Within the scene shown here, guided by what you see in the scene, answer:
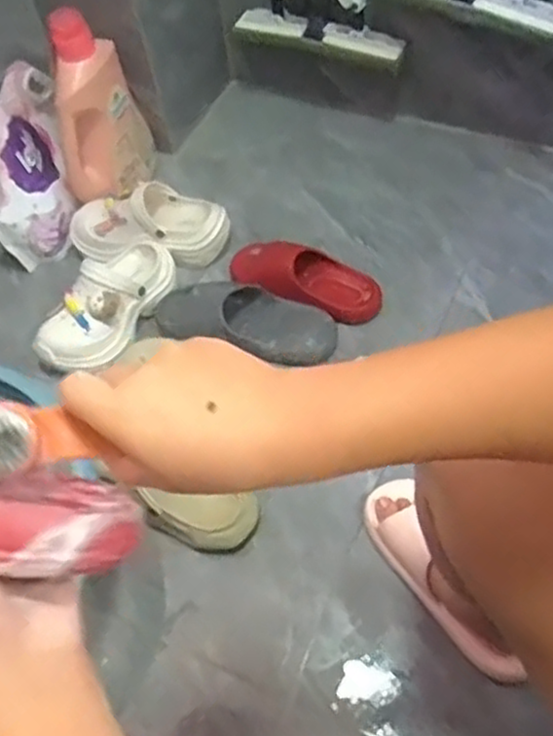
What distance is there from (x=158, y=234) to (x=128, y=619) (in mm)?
576

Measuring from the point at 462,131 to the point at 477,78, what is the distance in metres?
0.135

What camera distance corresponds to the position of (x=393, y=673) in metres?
0.841

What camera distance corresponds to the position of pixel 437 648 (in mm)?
847

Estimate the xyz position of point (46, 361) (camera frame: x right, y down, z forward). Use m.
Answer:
(-0.336, -0.011, 1.058)

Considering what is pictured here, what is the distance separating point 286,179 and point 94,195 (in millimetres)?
331

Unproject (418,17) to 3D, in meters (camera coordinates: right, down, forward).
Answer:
(0.232, -0.576, 1.157)

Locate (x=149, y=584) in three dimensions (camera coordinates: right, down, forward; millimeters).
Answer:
(-160, 273, 919)

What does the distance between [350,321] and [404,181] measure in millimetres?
327

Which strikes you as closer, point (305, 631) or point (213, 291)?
point (305, 631)

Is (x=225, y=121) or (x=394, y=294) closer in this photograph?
(x=394, y=294)

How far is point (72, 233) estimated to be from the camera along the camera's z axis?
1.209 metres

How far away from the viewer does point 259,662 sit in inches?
33.71

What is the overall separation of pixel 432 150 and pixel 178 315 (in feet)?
1.913

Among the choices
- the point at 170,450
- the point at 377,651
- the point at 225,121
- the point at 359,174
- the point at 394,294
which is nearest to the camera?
the point at 170,450

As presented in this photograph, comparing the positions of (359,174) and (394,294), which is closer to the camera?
(394,294)

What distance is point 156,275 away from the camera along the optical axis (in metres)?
1.137

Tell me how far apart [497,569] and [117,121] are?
997 millimetres

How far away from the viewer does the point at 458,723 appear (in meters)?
0.810

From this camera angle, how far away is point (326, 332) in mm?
1065

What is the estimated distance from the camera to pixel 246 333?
1058 mm

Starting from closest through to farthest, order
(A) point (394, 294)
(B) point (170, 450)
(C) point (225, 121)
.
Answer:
1. (B) point (170, 450)
2. (A) point (394, 294)
3. (C) point (225, 121)

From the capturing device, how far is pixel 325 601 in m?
0.888
